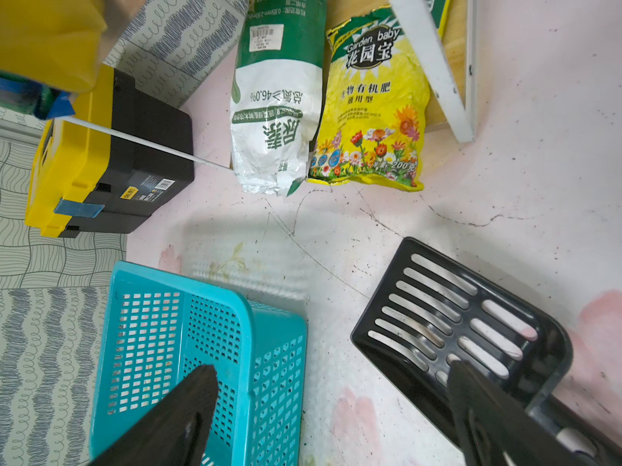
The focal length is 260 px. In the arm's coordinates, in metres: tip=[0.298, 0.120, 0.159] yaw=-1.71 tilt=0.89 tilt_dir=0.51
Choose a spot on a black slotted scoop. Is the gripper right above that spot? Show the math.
Black slotted scoop: pixel (444, 306)
Going straight down, the gripper lands at: (438, 329)
Gap right in the picture ≈ 0.006 m
Gap up in the picture ≈ 0.016 m
Picture right, in the arm's axes = (cos(yaw), sin(yaw)) = (cos(-1.71), sin(-1.71)) = (-0.139, -0.990)
Picture up, in the arm's axes = (-sin(yaw), cos(yaw)) = (0.990, -0.139)
Move = gap right · picture right + gap up · picture up = 0.006 · (-0.139, -0.990) + 0.016 · (0.990, -0.139) = (0.015, -0.008) m
Target = tip + move = (0.298, 0.120) + (0.015, -0.008) = (0.313, 0.112) m
Length of the move = √(0.015² + (-0.008)²) = 0.017 m
Lined up (within 0.02 m)? 0.017 < 0.02, so yes
